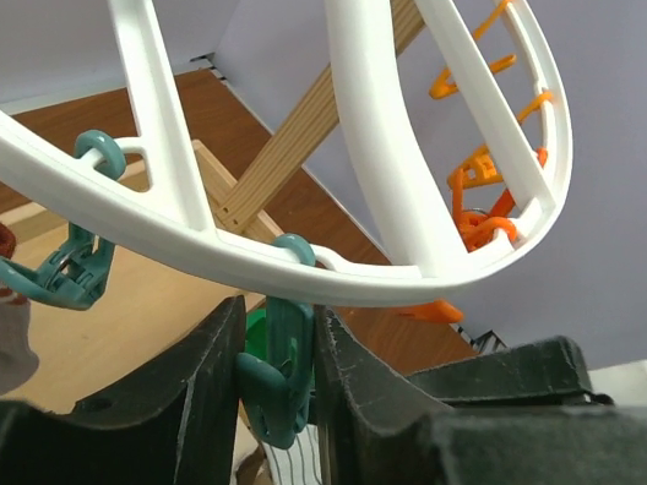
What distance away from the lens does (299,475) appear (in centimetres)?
50.7

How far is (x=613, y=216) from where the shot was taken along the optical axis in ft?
2.187

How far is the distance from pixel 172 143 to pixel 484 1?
648 mm

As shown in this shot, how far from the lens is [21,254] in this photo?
50.1 centimetres

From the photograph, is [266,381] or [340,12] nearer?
[266,381]

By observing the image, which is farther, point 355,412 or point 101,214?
point 101,214

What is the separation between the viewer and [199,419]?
81mm

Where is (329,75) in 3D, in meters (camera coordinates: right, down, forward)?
(0.005, -0.173, 0.489)

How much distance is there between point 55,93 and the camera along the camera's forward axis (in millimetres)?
652

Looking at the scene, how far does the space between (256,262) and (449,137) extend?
67.6 centimetres

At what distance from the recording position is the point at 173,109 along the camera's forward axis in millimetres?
120

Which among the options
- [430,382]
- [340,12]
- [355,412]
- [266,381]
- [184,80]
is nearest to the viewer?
[355,412]

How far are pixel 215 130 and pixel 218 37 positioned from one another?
0.229m

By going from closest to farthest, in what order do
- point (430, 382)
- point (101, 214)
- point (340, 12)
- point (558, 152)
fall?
point (101, 214)
point (340, 12)
point (430, 382)
point (558, 152)

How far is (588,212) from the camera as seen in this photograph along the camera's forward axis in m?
0.682

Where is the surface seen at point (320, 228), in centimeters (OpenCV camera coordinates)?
(-0.6, -2.3, 78.7)

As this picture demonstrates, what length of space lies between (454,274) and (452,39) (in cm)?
13.3

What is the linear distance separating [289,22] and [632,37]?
50.3 cm

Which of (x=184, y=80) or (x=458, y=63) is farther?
(x=184, y=80)

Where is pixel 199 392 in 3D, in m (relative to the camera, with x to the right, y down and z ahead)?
(-0.021, 0.026, 0.081)

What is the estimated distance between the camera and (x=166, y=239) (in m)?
0.110

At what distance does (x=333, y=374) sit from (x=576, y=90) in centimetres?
66.4

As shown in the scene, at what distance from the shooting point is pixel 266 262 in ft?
0.396
